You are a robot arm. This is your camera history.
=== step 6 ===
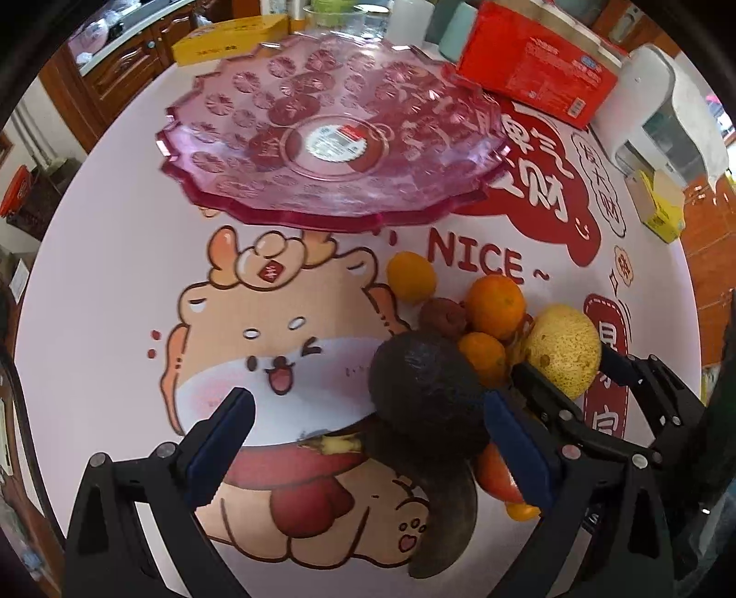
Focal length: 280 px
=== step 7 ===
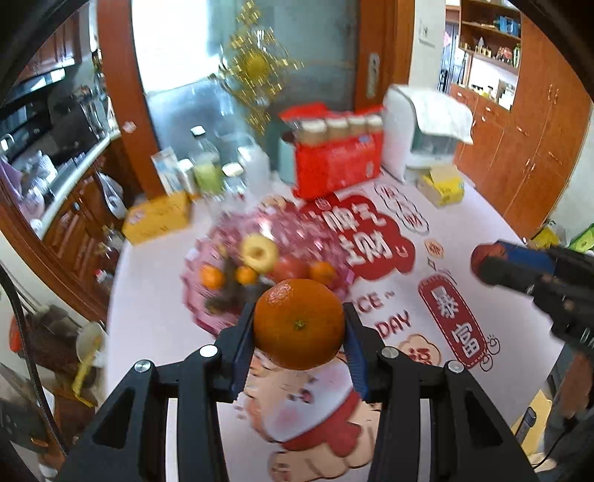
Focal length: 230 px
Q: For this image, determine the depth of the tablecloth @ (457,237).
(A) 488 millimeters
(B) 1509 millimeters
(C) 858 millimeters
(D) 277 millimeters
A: A
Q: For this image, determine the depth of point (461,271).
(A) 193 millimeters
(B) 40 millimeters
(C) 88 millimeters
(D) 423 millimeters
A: D
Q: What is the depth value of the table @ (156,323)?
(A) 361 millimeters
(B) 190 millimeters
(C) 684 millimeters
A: A
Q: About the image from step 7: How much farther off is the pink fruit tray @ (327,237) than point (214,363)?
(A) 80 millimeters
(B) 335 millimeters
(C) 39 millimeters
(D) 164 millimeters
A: B
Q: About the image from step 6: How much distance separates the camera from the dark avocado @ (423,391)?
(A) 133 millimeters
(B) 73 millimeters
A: A
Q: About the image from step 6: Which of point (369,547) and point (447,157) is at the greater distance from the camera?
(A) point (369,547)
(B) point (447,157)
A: B
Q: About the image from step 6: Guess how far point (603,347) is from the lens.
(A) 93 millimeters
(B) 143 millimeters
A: B
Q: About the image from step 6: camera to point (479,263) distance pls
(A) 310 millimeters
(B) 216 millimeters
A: B
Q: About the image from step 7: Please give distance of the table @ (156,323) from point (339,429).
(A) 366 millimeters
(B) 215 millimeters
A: A
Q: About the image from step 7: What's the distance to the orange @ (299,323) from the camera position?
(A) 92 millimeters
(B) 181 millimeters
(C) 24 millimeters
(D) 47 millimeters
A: A
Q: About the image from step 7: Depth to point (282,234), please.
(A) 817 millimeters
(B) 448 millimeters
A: B
